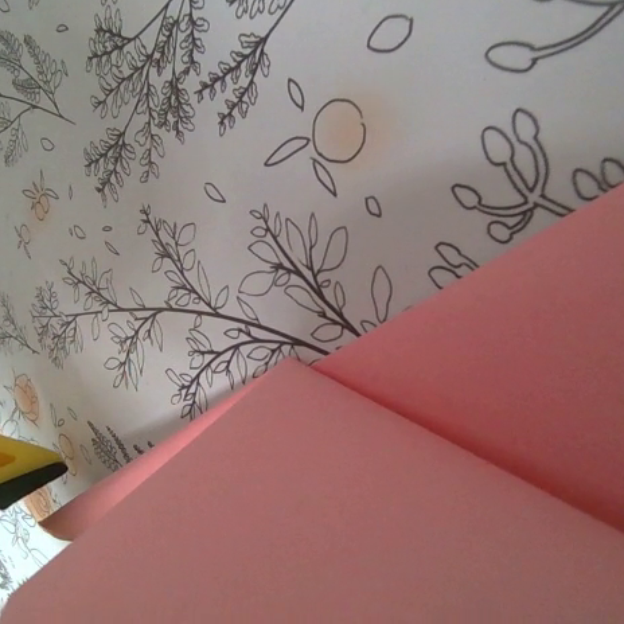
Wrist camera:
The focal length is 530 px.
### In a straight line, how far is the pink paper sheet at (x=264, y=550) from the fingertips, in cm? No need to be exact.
Roughly 4 centimeters.

